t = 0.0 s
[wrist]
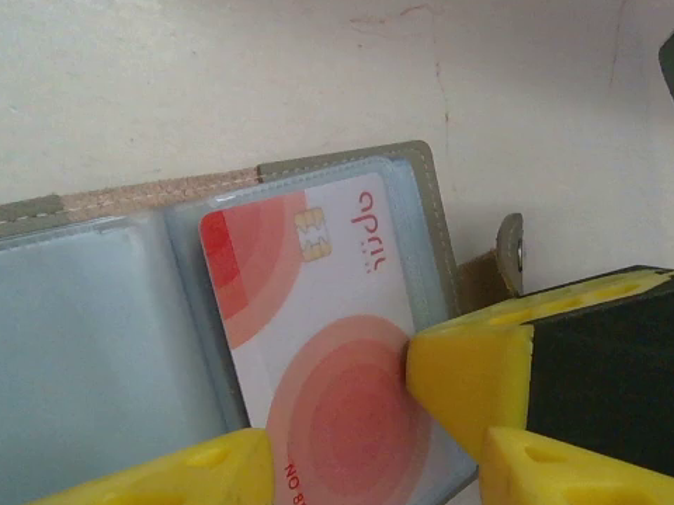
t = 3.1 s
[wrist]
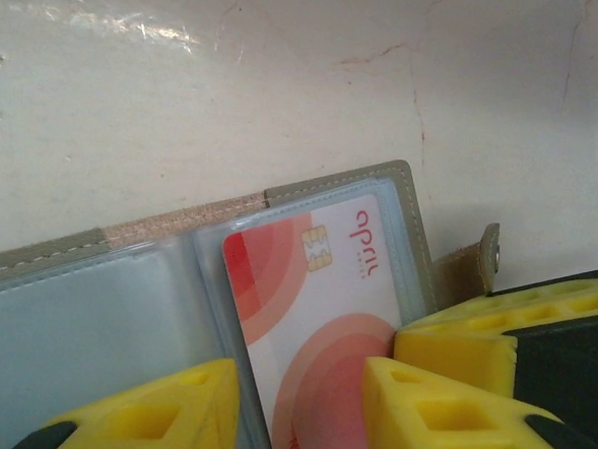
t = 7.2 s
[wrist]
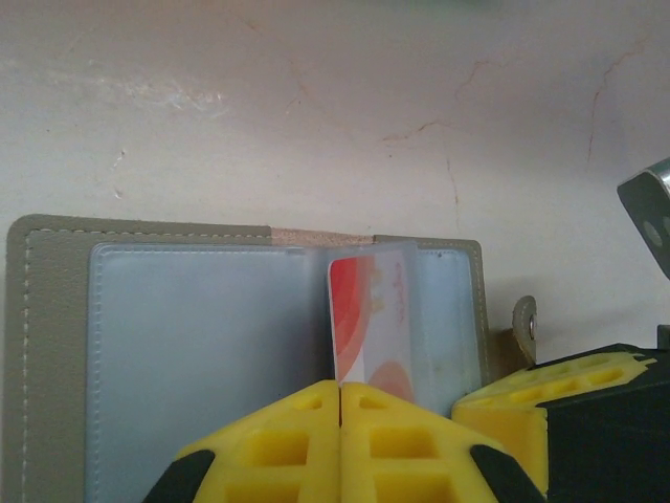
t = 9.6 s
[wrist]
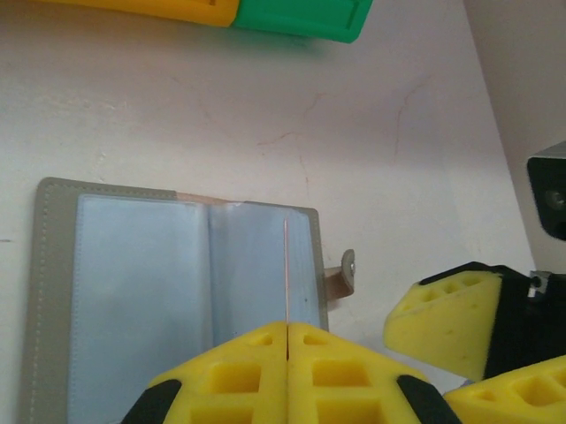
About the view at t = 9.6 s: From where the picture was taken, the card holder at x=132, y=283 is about 15.3 cm away.
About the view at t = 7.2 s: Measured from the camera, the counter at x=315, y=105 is 14.8 cm away.
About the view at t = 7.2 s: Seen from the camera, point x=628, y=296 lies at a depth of 25.3 cm.
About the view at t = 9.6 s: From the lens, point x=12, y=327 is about 12.8 cm away.
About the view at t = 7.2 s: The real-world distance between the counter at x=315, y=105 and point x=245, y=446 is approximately 11.8 cm.
